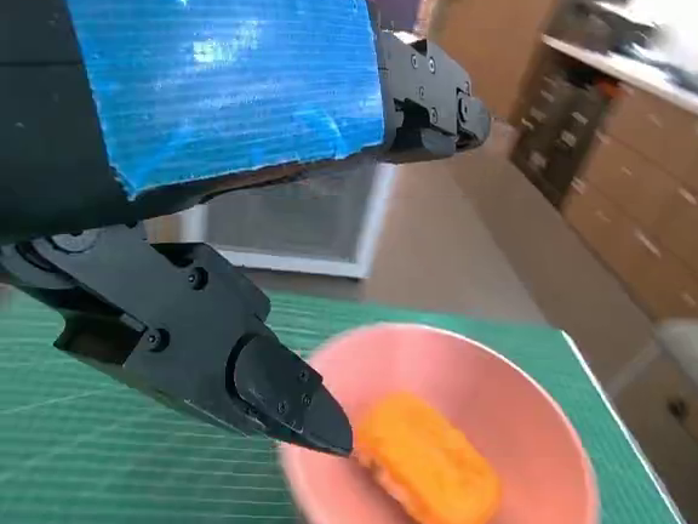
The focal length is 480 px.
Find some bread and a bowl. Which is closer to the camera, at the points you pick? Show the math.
Bread: pixel (427, 474), depth ≈ 30.2 cm
Bowl: pixel (533, 417), depth ≈ 35.7 cm
Compare the depths: 30.2 < 35.7
Closer to the camera: bread
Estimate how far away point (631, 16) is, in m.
2.982
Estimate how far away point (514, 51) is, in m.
3.748
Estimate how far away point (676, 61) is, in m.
2.695
